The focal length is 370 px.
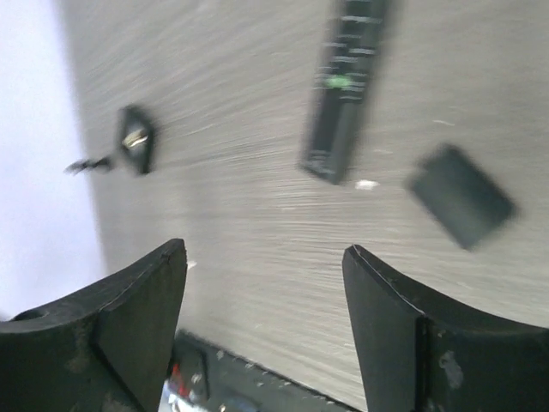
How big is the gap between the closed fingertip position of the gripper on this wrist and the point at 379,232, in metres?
0.143

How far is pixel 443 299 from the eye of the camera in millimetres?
88

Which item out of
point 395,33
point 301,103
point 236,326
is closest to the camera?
point 395,33

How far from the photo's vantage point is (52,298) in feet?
2.358

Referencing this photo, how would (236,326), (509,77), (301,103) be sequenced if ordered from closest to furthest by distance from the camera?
1. (509,77)
2. (301,103)
3. (236,326)

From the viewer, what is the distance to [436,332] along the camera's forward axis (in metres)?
0.066

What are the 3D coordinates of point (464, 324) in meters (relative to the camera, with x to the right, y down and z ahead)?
(0.034, 0.021, 0.066)

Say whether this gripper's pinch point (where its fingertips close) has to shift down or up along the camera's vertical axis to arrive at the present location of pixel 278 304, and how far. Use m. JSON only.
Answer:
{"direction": "down", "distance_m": 0.078}

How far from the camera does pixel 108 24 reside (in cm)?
51.5

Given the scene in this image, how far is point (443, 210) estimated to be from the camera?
0.229 metres

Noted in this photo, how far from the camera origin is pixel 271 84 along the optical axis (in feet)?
1.039

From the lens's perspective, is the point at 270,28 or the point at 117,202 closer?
the point at 270,28

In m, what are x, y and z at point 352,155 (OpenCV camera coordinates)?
(0.058, -0.037, 0.273)

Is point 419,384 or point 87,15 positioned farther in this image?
point 87,15

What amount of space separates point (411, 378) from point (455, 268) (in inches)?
7.04

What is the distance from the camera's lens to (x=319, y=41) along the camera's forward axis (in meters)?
0.276

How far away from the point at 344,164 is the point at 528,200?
117 millimetres

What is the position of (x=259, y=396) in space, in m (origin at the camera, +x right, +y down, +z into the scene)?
(-0.017, 0.211, 0.407)

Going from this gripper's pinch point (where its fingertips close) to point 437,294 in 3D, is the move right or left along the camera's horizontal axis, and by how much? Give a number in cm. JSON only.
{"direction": "right", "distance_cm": 4.5}

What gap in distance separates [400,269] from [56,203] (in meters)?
0.697

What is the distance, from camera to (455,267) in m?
0.234

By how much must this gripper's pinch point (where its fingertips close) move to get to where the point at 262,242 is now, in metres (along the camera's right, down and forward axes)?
(-0.008, 0.018, 0.213)

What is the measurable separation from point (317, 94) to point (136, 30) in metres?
0.306

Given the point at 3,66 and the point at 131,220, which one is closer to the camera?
the point at 131,220

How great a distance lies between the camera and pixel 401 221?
254 millimetres

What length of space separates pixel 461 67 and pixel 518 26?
0.103 feet

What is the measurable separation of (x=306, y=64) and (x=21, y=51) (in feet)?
2.161
